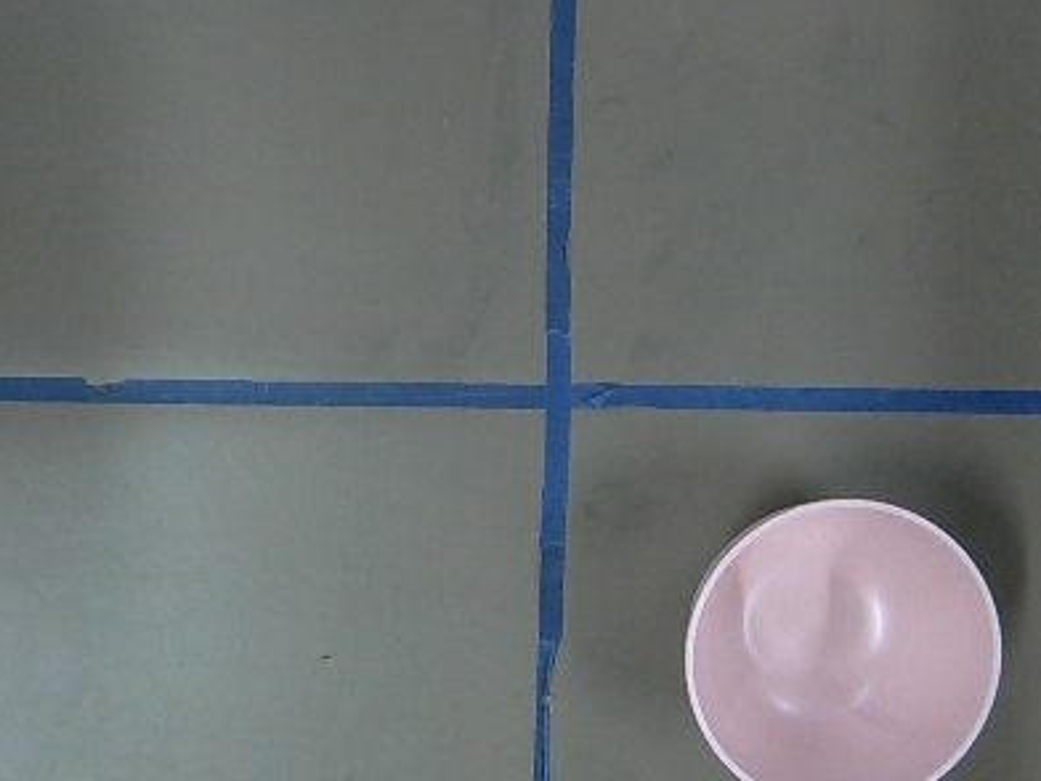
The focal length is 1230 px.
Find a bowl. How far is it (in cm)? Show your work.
Location: (845, 638)
Opposite edges: (686, 656), (999, 656)
Apparent size = 999 - 686 = 313 px
Real size ≈ 11.7 cm
Depth = focal length · real size / apparent size = 1230 · 11.7 / 313 = 46.0 cm
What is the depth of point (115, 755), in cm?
50.4
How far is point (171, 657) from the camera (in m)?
0.501
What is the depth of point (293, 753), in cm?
50.7
